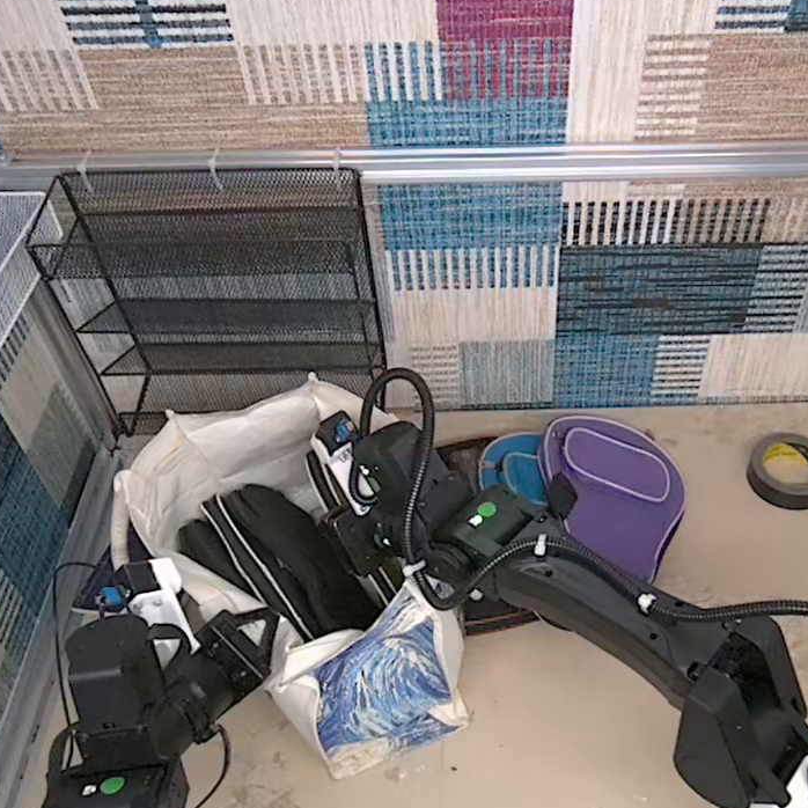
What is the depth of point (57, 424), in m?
1.145
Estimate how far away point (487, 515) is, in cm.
70.4
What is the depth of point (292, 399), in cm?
89.3
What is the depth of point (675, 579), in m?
1.067
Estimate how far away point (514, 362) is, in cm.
121.3
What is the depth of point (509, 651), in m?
1.004
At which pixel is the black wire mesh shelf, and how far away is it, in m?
(173, 284), 1.100 m
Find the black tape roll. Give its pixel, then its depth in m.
(785, 471), 1.155 m
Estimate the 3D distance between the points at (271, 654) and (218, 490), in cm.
26.2
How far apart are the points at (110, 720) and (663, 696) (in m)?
0.388
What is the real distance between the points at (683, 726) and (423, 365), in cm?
72.9
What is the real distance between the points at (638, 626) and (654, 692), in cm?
5.3
